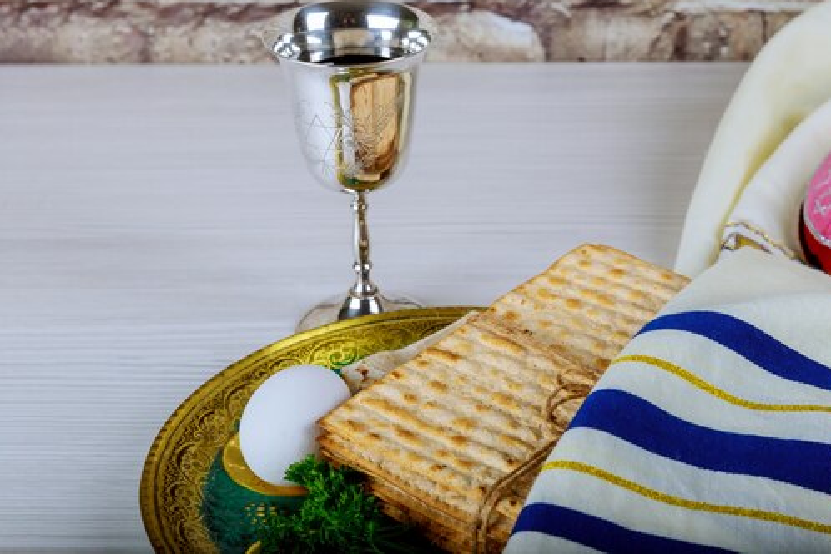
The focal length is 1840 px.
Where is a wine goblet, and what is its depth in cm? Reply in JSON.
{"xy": [352, 110], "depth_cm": 84.3}
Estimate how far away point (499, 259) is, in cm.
98.5
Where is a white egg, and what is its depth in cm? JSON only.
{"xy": [287, 419], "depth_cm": 75.0}
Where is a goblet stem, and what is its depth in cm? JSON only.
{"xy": [362, 284], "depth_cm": 92.0}
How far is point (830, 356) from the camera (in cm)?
72.1
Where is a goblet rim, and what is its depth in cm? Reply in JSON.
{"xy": [394, 62], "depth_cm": 83.9}
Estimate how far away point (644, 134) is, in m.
1.139
